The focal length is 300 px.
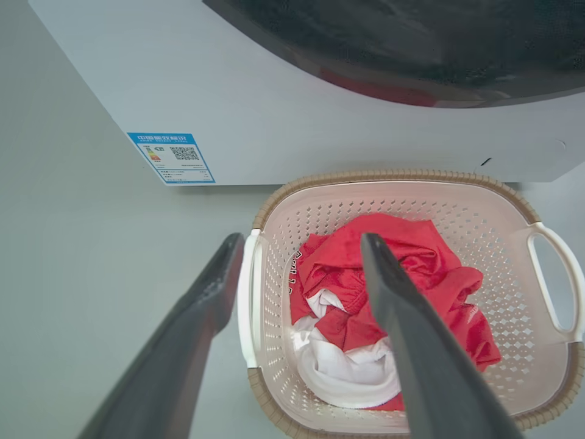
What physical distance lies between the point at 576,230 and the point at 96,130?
33.28 inches

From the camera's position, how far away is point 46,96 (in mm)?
545

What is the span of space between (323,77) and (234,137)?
141 mm

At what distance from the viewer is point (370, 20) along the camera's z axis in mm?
198

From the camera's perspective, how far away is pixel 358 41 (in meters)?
0.208

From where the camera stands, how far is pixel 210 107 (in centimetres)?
29.9

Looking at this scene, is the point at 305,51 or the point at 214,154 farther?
the point at 214,154

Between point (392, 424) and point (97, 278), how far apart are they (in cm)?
40.1

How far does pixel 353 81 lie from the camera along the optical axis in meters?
0.235

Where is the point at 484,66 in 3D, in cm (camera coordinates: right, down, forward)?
(14.5, -11.6, 22.1)

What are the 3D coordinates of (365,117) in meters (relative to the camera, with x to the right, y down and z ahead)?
(0.076, -0.106, 0.314)

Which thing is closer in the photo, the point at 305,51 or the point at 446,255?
the point at 305,51

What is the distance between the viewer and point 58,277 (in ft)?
1.333

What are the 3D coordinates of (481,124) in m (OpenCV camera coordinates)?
(0.209, -0.106, 0.325)

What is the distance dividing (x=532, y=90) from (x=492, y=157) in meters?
0.165

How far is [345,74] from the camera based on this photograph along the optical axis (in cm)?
23.0

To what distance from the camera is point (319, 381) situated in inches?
11.31

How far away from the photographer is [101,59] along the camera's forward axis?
0.241 m

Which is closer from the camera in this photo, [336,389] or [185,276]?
[336,389]

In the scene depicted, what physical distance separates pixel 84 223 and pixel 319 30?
426 millimetres

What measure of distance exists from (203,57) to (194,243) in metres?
0.265
